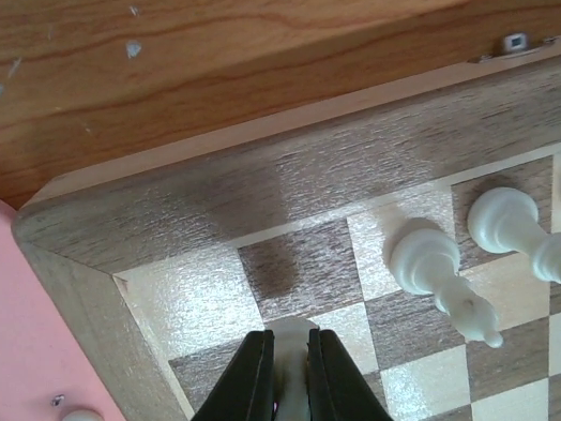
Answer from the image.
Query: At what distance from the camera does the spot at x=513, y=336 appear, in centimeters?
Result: 14.1 centimetres
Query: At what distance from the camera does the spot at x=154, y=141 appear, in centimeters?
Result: 12.3 centimetres
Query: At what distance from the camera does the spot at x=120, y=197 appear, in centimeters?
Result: 10.3 centimetres
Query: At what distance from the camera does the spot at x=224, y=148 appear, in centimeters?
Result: 10.4 centimetres
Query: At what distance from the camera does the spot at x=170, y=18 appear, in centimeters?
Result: 11.0 centimetres
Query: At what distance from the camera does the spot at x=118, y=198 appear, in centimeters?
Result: 10.3 centimetres
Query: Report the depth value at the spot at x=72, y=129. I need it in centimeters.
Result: 11.8 centimetres
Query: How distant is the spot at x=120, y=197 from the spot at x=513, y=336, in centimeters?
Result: 13.4 centimetres
